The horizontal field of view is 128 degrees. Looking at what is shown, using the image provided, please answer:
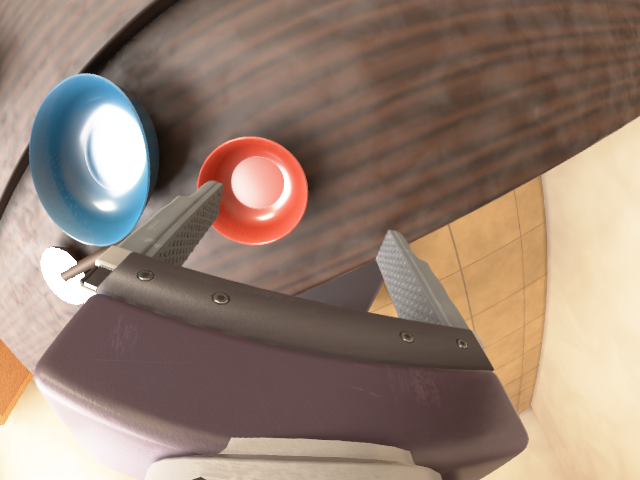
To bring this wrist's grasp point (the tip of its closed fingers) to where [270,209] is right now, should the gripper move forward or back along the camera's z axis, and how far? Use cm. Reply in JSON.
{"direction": "forward", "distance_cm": 8.3}

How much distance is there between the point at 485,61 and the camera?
213 millimetres

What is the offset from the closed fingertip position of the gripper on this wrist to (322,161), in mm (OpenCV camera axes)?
(13, -61, 73)

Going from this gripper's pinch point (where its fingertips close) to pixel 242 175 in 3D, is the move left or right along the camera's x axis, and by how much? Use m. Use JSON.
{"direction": "left", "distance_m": 0.061}

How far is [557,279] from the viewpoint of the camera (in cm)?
131.7

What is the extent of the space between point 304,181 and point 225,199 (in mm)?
84

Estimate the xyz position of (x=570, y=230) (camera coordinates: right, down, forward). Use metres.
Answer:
(1.249, -0.047, 1.050)

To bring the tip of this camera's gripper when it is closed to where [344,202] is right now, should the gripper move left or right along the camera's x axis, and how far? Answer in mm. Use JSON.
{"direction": "right", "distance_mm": 35}

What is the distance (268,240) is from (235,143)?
0.288ft

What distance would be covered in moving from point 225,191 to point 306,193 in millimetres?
82

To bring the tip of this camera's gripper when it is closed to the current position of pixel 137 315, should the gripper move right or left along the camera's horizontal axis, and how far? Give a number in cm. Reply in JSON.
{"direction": "left", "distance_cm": 2.7}

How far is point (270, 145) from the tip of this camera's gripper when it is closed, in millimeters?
84

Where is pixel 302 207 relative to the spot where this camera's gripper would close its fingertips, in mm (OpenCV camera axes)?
(-4, -16, 52)

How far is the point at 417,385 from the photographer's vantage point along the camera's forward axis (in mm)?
57

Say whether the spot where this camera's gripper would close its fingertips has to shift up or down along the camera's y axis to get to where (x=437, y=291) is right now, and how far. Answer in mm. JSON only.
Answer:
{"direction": "down", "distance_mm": 36}

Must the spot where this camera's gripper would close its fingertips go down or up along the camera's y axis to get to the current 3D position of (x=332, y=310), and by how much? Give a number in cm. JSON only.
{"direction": "down", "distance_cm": 3.0}

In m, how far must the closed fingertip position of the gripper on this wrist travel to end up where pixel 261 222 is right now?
0.093

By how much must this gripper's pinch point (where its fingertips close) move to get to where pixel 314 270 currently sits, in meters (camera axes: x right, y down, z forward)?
(0.005, 0.044, 0.126)

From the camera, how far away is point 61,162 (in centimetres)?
21.2

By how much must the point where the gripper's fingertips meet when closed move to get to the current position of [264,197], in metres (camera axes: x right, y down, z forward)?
(-0.041, -0.029, 0.079)
